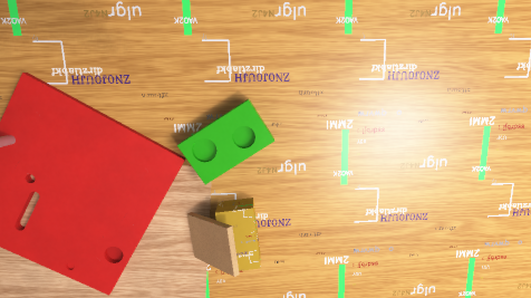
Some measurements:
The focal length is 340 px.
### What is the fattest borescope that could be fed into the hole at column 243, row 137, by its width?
roughly 3 cm

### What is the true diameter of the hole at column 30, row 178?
roughly 1 cm

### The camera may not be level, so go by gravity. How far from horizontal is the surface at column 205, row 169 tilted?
roughly 0°

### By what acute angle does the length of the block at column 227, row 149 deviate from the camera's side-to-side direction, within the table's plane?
roughly 33°

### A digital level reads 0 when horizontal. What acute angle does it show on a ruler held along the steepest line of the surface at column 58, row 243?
roughly 0°

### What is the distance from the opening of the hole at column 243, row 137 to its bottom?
roughly 1 cm

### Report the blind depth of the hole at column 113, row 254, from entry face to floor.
roughly 1 cm

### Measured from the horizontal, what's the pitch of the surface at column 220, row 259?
roughly 46°

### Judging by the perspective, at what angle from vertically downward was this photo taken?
roughly 11°

